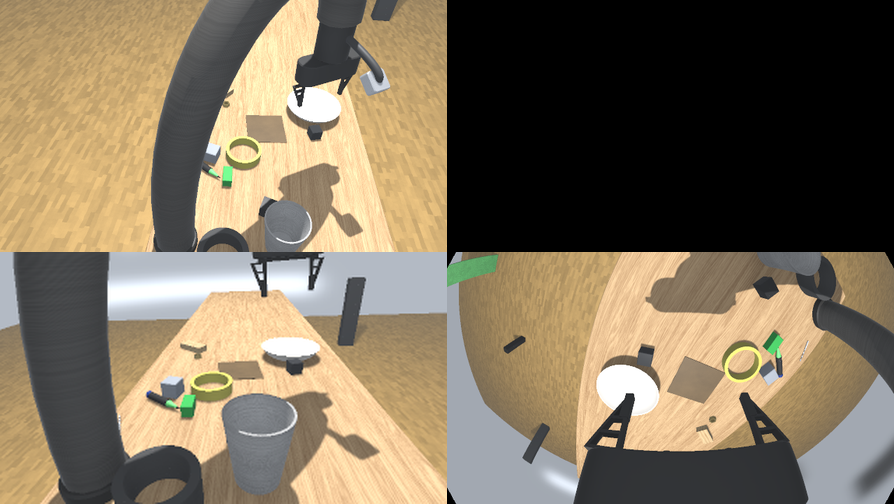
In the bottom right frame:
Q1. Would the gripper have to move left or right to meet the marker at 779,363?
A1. right

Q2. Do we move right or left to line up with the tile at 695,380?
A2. Right.

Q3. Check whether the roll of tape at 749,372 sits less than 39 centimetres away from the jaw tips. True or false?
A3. true

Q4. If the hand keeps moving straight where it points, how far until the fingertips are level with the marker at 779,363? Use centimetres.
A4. 17.6 centimetres ahead.

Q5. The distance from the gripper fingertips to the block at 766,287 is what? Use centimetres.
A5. Roughly 24.9 centimetres.

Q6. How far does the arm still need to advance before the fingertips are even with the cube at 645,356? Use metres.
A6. It's 0.167 metres.

